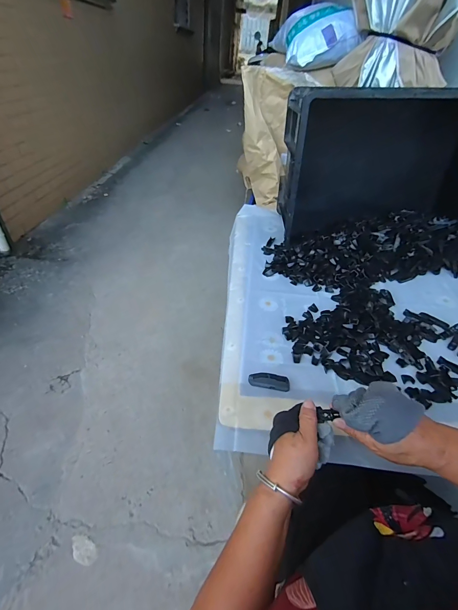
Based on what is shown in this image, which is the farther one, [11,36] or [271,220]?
[11,36]

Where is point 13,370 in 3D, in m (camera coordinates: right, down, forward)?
(-0.782, 0.238, 1.076)

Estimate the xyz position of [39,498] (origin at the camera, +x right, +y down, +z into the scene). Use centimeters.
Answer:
(-50.6, 51.8, 79.4)

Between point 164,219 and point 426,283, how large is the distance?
1.694 metres

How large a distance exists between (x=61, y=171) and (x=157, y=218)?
0.696 m

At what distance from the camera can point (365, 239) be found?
87.0cm

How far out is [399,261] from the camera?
2.806 feet

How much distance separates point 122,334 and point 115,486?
23.00 inches

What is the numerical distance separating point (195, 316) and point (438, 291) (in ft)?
2.993

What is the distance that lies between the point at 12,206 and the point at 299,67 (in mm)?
1586

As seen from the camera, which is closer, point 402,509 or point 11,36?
point 402,509

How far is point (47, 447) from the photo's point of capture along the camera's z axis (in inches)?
35.49

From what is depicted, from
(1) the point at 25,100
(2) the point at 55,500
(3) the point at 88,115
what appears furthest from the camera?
(3) the point at 88,115

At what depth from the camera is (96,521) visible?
2.514 feet

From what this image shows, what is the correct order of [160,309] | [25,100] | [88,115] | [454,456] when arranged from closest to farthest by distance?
1. [454,456]
2. [160,309]
3. [25,100]
4. [88,115]

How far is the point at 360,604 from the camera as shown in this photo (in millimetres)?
227

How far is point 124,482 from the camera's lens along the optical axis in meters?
0.831

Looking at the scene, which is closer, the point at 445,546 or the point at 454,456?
the point at 445,546

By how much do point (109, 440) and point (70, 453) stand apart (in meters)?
0.113

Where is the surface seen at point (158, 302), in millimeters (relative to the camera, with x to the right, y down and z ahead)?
(-338, -11, 1420)

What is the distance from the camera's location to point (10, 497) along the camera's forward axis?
787 mm

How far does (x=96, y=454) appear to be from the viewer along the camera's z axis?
87.9cm

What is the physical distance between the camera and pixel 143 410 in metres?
0.985
